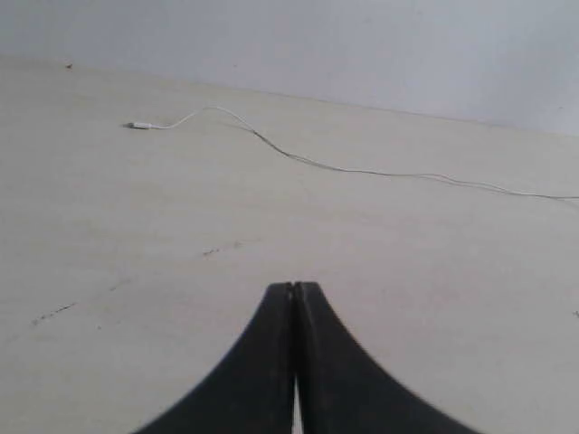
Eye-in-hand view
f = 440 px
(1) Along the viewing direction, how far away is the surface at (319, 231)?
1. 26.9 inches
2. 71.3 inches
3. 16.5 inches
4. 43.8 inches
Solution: 3
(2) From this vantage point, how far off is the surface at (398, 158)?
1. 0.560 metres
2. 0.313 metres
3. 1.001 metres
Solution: 1
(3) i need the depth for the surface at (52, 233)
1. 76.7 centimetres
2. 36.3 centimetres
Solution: 2
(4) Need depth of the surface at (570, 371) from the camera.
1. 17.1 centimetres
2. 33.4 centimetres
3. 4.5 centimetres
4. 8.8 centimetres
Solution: 2
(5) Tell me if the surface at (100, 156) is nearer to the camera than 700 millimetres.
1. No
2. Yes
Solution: 2
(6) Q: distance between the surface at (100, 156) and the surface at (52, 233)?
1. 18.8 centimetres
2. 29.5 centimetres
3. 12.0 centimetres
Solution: 3
